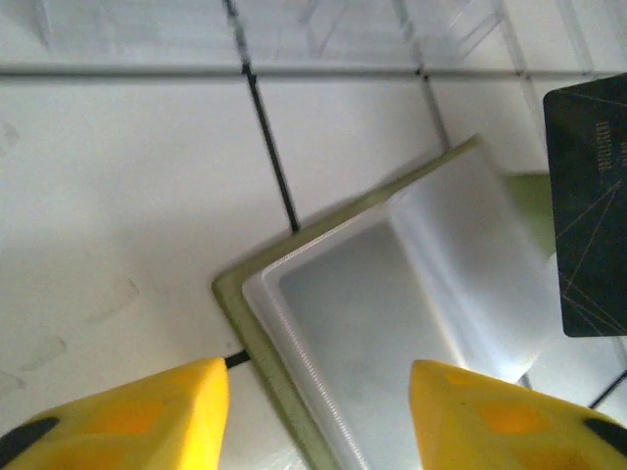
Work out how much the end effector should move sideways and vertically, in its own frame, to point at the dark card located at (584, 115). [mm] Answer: Right: 84mm; up: 53mm
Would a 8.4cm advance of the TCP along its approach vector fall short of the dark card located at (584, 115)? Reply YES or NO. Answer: NO
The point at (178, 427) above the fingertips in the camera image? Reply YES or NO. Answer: NO
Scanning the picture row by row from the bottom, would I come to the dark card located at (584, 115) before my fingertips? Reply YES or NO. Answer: NO
